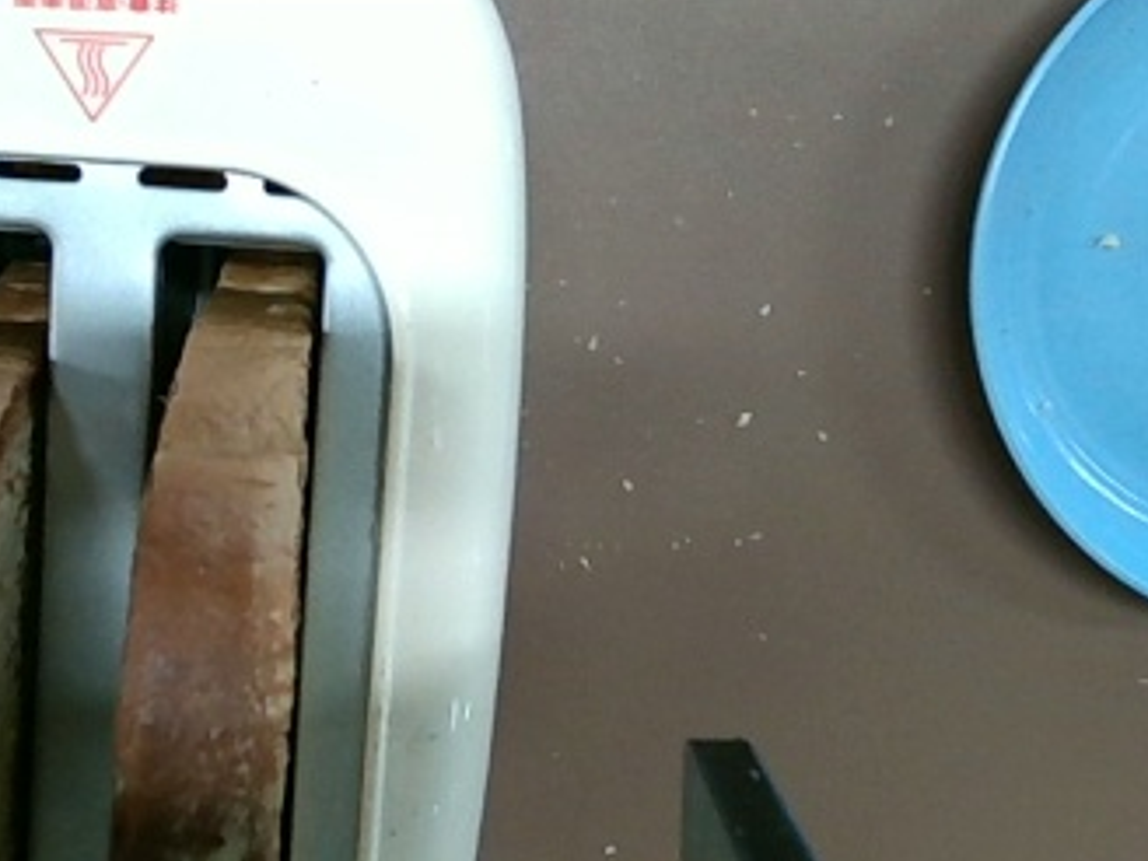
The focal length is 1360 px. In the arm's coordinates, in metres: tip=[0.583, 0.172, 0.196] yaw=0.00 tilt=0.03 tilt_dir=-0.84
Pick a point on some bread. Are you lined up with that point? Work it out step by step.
Bread: at (211, 666)
Where the gripper would land: (306, 775)
Gap right in the image: about -0.008 m
Gap up in the image: about 0.021 m
Image right, in the arm's axes = (cos(yaw), sin(yaw)) = (cos(0.00), sin(0.00)) = (1.000, 0.000)
Image up, in the arm's axes = (-sin(yaw), cos(yaw)) = (0.000, 1.000)
Move = gap right * image right + gap up * image up = -0.008 * (1.000, 0.000) + 0.021 * (0.000, 1.000) = (-0.008, 0.021) m
New position = tip + move = (0.583, 0.172) + (-0.008, 0.021) = (0.575, 0.193) m
Distance to move = sqrt((-0.008)^2 + 0.021^2) = 0.022 m
Lined up (within 0.02 m)? 0.022 >= 0.02, so no
